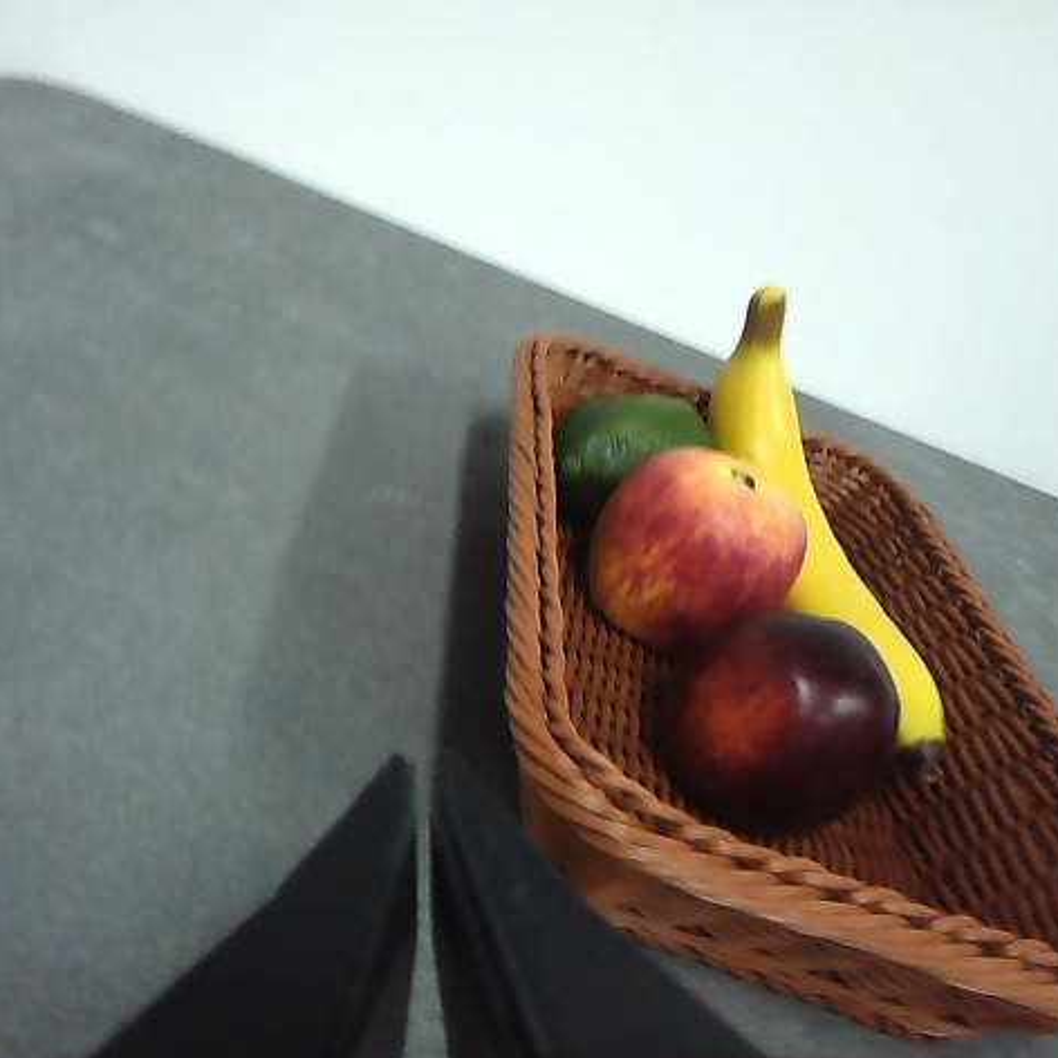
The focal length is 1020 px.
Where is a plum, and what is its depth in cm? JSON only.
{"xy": [783, 716], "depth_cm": 28.0}
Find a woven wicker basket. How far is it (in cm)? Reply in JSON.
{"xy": [747, 908], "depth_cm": 22.0}
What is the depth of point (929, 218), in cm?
68.2
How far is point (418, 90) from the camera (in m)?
0.656
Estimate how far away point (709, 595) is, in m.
0.339
